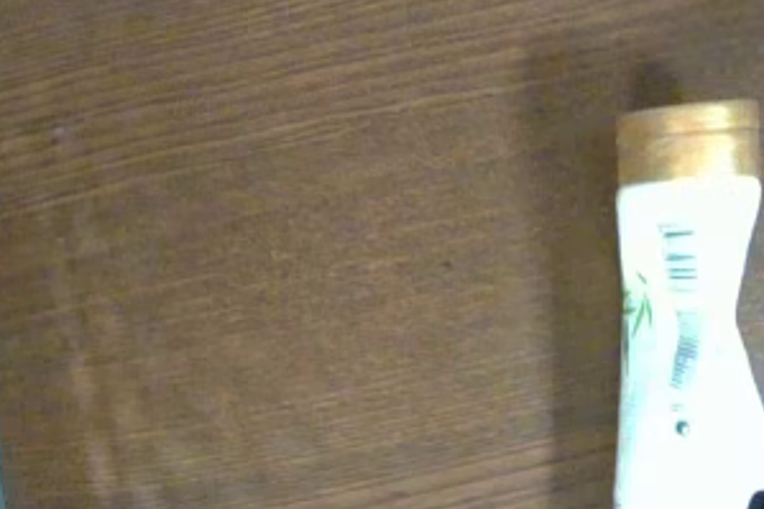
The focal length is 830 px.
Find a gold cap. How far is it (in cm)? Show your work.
Pixel: (691, 141)
Edges: (619, 147), (757, 136)
Size in pixels = √((757 − 619)² + (147 − 136)²) = 138 px
True size ≈ 4.6 cm
Distance from the camera = focal length × true size ÷ size in pixels = 830 × 4.6 ÷ 138 = 27.7 cm
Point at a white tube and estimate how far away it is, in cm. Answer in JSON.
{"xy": [696, 461], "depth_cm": 29.7}
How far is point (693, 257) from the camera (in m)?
0.293
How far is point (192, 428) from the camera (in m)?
0.352
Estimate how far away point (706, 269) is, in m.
0.290
